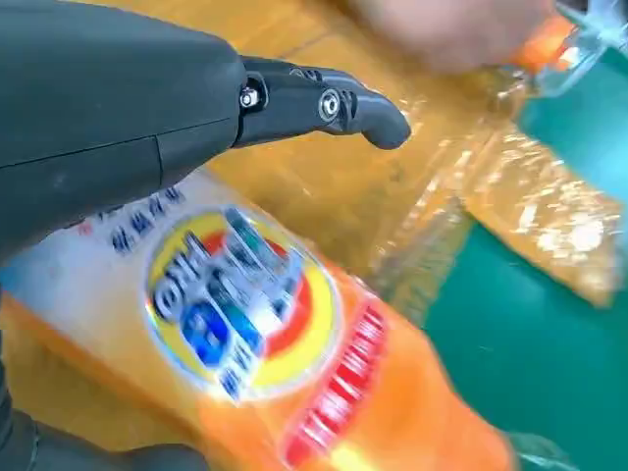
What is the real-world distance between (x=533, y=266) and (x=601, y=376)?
0.232 feet

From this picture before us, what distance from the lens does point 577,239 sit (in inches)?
11.41

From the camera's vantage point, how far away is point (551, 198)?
30.4 cm

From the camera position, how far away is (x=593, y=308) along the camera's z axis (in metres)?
0.269

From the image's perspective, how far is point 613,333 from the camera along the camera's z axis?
26.4cm

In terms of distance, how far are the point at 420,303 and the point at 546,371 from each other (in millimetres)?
79

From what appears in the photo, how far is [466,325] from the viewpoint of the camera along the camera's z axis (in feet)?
0.775

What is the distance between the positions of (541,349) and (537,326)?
0.014 metres

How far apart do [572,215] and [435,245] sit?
11.7cm

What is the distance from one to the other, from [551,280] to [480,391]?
3.89 inches

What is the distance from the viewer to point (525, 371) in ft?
0.762

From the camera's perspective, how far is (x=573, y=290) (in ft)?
0.888

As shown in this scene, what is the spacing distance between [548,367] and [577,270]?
74 mm

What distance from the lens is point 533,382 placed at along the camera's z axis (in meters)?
0.230

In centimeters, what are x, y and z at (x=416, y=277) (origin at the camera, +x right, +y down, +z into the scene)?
(5.7, 2.4, 24.2)

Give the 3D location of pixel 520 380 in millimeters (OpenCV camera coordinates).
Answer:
(109, 77, 228)

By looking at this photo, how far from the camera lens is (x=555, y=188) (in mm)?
312

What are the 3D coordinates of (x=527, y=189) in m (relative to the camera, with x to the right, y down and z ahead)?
(0.148, -0.032, 0.302)
